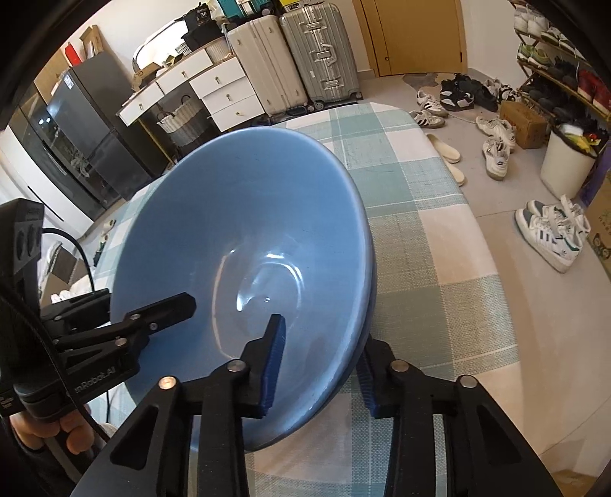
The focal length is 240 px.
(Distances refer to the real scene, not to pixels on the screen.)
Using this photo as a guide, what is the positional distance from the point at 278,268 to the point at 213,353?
0.084 metres

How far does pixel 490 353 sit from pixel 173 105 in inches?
96.04

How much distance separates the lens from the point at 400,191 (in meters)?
0.238

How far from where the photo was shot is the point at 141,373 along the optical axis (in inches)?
4.55

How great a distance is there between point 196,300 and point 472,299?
0.761 feet

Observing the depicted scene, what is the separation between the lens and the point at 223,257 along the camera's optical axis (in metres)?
0.187

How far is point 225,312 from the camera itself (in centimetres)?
17.6

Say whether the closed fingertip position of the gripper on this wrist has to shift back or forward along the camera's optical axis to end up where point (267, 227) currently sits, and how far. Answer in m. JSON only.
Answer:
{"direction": "forward", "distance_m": 0.042}

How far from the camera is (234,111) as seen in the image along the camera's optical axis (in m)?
1.372

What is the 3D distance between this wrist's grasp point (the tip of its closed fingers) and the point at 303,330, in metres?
0.017

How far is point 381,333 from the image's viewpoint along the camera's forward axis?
0.176 m

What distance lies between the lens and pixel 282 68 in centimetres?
111.0

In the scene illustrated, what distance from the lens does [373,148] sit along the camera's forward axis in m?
0.287

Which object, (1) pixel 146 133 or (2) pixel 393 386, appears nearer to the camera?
(2) pixel 393 386

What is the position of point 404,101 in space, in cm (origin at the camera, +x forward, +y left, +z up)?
(122.4, -60.2, 110.4)

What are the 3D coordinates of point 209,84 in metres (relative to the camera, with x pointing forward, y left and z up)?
(1.114, 0.721, 1.216)

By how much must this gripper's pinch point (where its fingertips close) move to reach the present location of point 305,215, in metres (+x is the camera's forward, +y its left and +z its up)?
(0.014, 0.008, 0.067)

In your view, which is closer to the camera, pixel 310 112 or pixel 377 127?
pixel 377 127

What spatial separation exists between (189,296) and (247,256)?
57mm

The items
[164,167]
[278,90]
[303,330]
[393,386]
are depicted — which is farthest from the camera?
[164,167]

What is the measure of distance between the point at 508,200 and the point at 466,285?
0.859 metres

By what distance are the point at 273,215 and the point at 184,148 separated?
198.0 centimetres

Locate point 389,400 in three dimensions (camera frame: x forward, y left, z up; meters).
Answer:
(0.065, -0.024, -0.045)

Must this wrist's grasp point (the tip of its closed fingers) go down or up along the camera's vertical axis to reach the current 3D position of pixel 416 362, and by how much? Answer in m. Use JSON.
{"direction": "down", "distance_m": 0.039}

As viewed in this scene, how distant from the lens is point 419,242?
0.203 metres

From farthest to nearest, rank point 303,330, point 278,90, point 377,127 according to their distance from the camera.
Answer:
point 278,90, point 377,127, point 303,330

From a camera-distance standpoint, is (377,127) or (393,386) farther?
(377,127)
